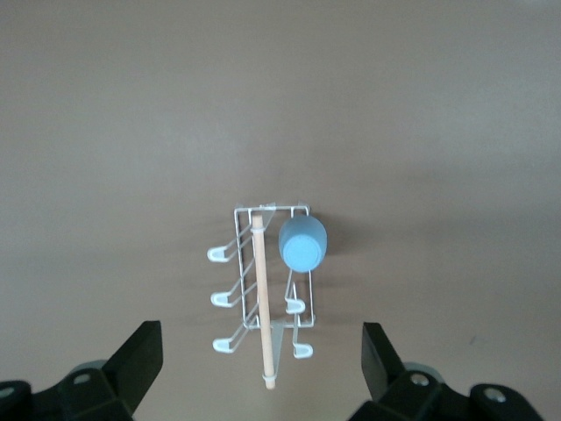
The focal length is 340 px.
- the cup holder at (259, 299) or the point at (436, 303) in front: cup holder at (259, 299)
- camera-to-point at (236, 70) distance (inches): 23
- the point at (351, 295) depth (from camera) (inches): 25
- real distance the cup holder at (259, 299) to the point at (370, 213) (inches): 10
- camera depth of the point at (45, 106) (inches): 24
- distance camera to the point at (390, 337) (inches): 25
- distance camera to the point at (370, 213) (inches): 24
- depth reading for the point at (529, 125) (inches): 22
